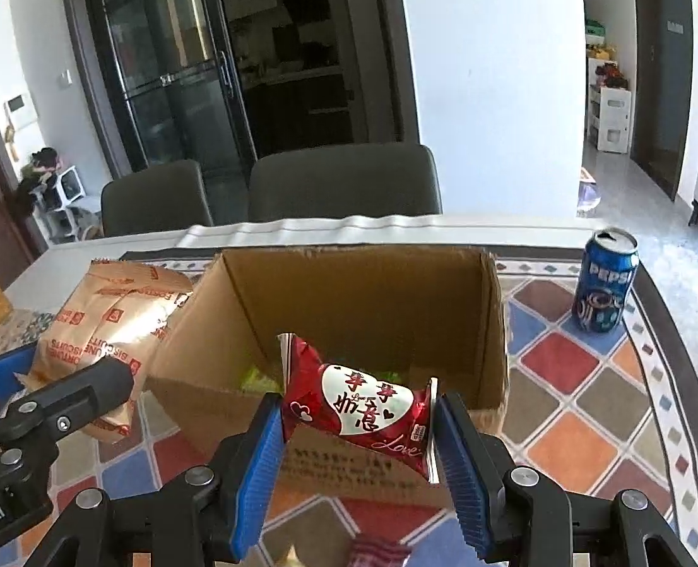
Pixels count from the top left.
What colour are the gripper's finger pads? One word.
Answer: Blue
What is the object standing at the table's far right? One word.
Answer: Can
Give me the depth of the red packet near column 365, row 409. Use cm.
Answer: 10.7 cm
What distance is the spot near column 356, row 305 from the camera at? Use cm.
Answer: 33.7 cm
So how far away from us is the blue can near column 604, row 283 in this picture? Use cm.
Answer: 33.3 cm
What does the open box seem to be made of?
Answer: Brown cardboard
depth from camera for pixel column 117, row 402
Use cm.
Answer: 12.4 cm
